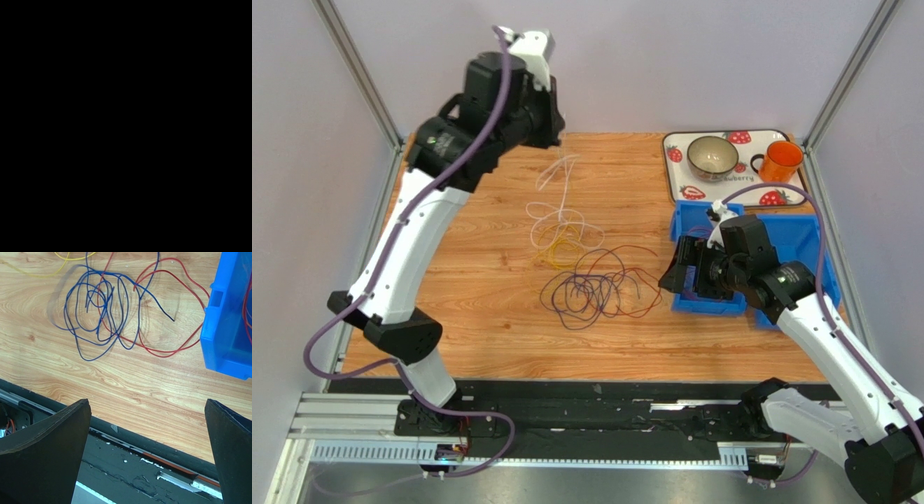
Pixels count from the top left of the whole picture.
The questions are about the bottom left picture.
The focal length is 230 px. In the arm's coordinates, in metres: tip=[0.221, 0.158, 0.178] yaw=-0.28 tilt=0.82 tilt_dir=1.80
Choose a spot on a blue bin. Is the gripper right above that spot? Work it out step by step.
Blue bin: pixel (242, 365)
Going straight down, the gripper lands at: (207, 369)
Gap right in the picture ≈ 0.048 m
Gap up in the picture ≈ 0.016 m
Picture right, in the arm's axes = (cos(yaw), sin(yaw)) = (cos(-0.28), sin(-0.28)) = (0.961, -0.276)
Picture up, in the arm's axes = (-sin(yaw), cos(yaw)) = (0.276, 0.961)
Move = gap right * picture right + gap up * picture up = 0.048 * (0.961, -0.276) + 0.016 * (0.276, 0.961) = (0.051, 0.002) m
New position = tip + move = (0.221, 0.158) + (0.051, 0.002) = (0.272, 0.160) m
Distance to move = sqrt(0.051^2 + 0.002^2) = 0.051 m
Lined up (within 0.02 m)? 0.051 >= 0.02, so no
